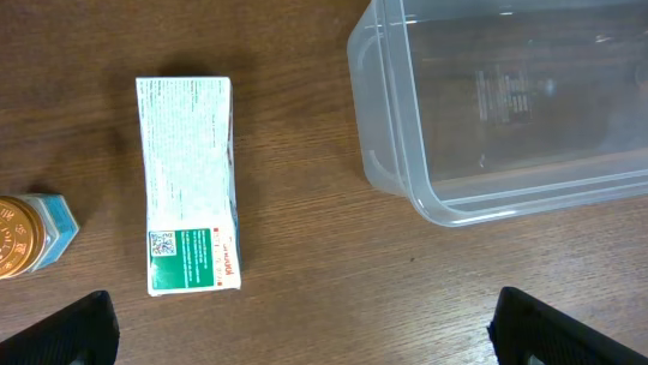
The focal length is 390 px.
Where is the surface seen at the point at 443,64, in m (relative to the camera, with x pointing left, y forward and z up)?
(-0.083, 0.274, 0.083)

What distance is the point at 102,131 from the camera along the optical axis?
229mm

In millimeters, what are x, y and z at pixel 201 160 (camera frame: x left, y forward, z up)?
(68, 211, 12)

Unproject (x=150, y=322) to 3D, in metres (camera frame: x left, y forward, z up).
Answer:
(0.107, 0.236, -0.086)

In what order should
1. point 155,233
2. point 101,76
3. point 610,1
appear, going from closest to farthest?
point 155,233 → point 101,76 → point 610,1

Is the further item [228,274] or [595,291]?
[595,291]

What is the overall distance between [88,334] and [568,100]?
1.080 ft

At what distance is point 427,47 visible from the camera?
0.889 feet

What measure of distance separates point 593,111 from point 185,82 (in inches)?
11.57

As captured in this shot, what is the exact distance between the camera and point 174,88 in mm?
208

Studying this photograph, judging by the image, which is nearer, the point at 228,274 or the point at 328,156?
the point at 228,274

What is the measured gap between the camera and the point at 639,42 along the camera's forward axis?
30.7 centimetres

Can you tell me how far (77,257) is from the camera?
22.7 cm

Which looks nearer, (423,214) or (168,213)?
(423,214)

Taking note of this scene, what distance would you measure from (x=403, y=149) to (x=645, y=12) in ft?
0.949

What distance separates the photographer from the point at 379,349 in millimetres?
267

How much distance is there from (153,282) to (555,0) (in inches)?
13.16

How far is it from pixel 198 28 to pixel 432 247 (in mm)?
213

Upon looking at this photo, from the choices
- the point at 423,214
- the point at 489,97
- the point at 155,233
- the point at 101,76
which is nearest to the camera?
the point at 423,214

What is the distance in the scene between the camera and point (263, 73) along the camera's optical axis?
24.9 centimetres

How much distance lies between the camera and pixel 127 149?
232 mm

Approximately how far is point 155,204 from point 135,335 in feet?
0.293

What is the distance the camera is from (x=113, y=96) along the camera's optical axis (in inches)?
9.07
